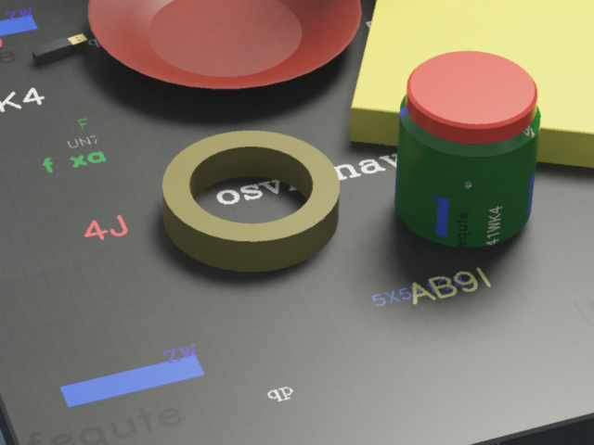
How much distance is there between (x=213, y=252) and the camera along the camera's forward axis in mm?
1296

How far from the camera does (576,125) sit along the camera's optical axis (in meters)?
1.371

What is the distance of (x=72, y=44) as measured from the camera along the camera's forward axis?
1464 mm

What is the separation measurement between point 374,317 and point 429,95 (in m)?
0.136

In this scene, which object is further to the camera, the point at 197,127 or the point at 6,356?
the point at 197,127

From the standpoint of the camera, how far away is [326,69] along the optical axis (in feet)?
4.794

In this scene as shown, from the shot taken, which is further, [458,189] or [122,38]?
[122,38]

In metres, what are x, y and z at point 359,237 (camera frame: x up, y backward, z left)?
(-0.009, -1.326, -0.038)

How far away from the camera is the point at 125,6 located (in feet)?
4.900

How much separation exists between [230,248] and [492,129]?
171 mm

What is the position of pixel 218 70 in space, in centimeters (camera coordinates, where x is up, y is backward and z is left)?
(10.2, -145.1, 5.3)

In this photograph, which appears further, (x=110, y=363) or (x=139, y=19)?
(x=139, y=19)

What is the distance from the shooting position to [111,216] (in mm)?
1338

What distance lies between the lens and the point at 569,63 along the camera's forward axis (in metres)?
1.423

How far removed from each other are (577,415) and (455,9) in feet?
1.200

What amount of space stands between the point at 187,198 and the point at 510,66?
0.211 meters

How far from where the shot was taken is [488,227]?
1304 millimetres
